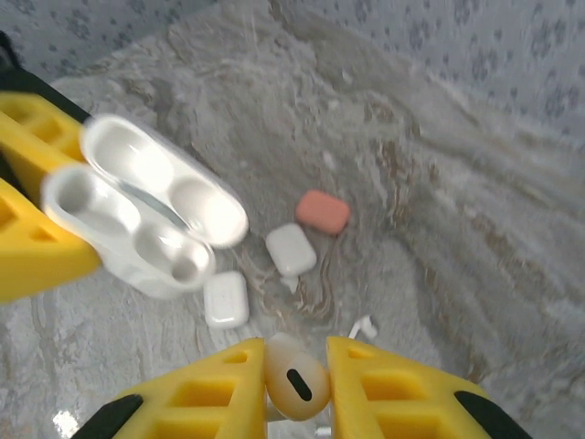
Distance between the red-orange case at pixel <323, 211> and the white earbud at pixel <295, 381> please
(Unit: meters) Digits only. 0.334
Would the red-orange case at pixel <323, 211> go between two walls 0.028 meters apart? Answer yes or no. no
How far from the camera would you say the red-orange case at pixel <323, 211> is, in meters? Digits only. 0.412
